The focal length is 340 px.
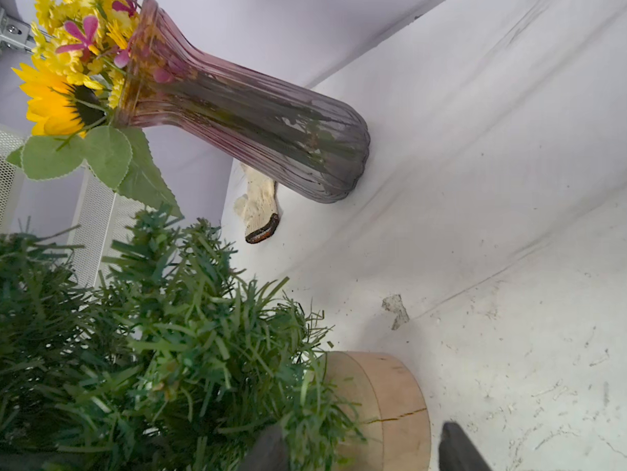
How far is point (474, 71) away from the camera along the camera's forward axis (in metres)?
0.270

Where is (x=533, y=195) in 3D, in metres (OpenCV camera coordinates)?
(0.144, -0.024, 0.208)

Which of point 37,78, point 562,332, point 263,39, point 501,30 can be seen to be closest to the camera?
point 562,332

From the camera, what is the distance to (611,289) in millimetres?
163

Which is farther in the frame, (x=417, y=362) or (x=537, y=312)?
(x=417, y=362)

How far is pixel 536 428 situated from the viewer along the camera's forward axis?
0.588 ft

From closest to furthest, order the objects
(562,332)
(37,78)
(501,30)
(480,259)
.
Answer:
(562,332), (480,259), (501,30), (37,78)

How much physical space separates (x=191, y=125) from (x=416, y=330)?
24.6 centimetres

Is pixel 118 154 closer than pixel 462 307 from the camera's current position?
No

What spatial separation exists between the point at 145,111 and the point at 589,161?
0.306 metres

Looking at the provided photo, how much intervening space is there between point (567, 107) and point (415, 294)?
0.160 metres

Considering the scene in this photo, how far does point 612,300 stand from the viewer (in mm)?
161

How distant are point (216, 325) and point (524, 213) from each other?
0.195 metres

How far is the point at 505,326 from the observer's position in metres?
0.205

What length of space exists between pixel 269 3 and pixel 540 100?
348mm

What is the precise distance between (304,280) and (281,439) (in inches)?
13.10

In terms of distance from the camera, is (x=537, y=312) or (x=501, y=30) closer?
(x=537, y=312)

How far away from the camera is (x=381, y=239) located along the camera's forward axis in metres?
0.322

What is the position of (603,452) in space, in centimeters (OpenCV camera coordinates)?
(14.5, 10.1, 15.1)

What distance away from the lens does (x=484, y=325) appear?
218mm

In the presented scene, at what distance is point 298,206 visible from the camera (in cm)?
47.7

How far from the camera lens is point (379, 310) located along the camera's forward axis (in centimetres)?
30.5

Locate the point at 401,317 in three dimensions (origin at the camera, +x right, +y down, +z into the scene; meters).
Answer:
(0.075, 0.065, 0.281)
